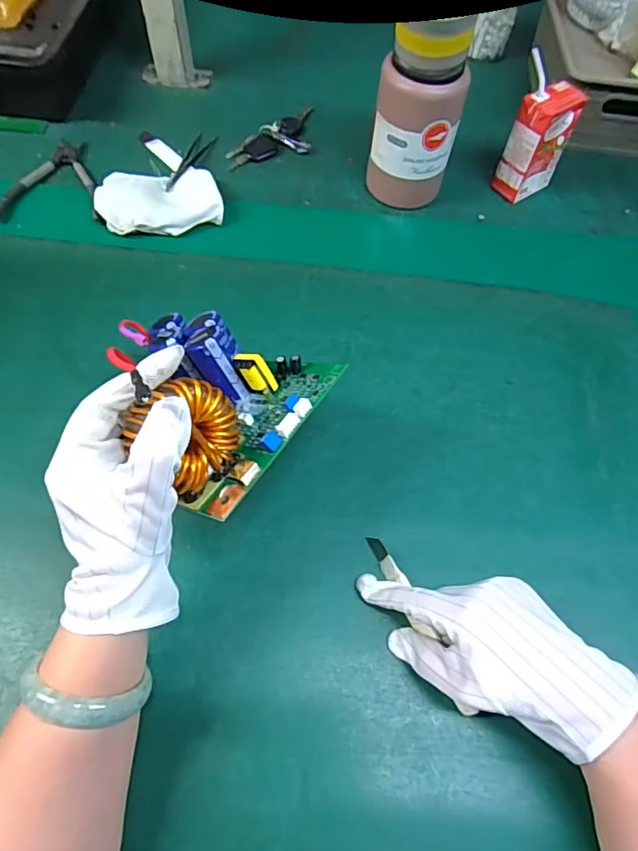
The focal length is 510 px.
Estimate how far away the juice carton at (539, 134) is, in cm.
56.9
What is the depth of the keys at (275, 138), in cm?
63.4
